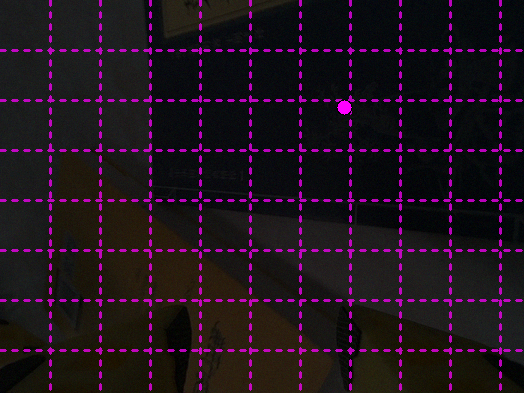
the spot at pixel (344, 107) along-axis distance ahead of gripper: 5 cm
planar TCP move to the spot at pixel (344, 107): right: 3 cm, up: 5 cm
